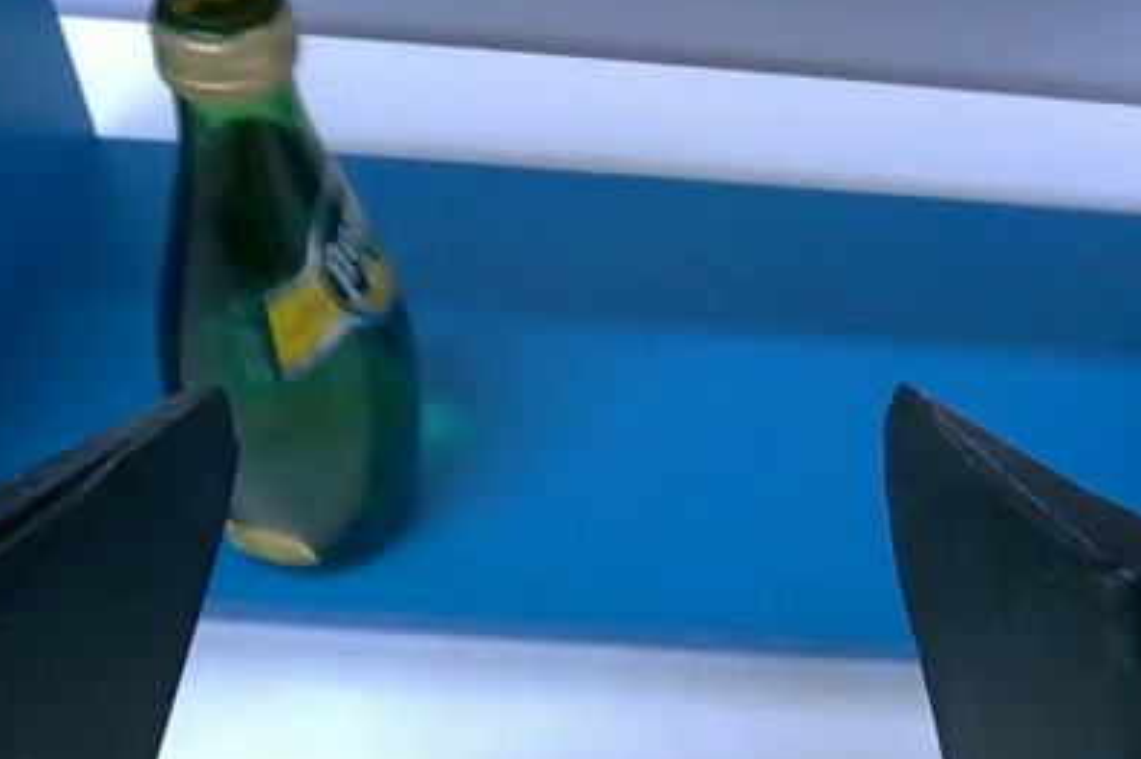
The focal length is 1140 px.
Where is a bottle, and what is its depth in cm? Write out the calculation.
Position in the image: (284, 310)
Opposite edges: (164, 296), (372, 237)
Apparent size = sqrt((372 - 164)^2 + (296 - 237)^2) = 216 px
Actual size: about 4.9 cm
Distance = focal length * actual size / apparent size = 1140 * 4.9 / 216 = 25.9 cm
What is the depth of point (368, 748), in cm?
31.6
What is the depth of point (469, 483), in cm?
36.4
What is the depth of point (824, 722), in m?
0.331
